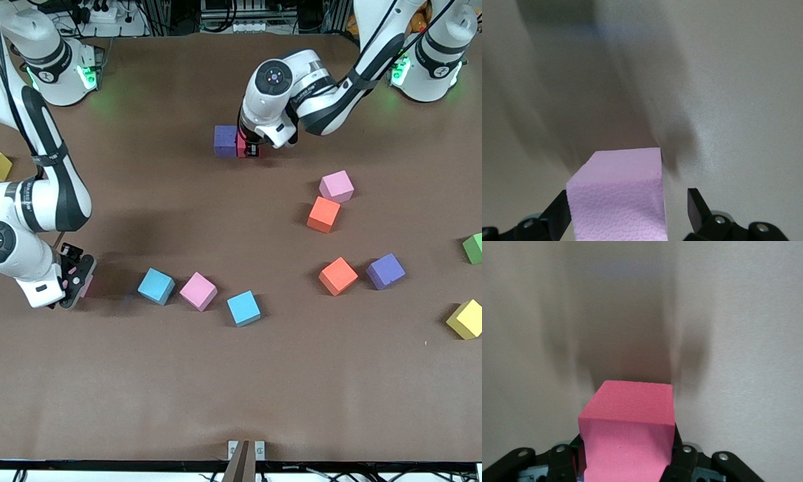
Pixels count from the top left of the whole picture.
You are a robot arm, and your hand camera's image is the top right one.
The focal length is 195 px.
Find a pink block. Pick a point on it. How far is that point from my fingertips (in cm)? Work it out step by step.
Where the fingertips would meet: at (630, 191), depth ≈ 16.4 cm
Pink block: at (620, 196), depth ≈ 11.4 cm
Forward = object depth - fingertip depth = 11.4 - 16.4 = -5.0 cm
Right of the fingertips ≈ -0.3 cm
Down from the fingertips ≈ -1.6 cm
Distance = √(forward² + right² + down²) = √((-5.0)² + (-0.3)² + (-1.6)²) = 5.3 cm
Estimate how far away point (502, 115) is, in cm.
17.5
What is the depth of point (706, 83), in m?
0.163
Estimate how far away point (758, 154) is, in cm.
17.2
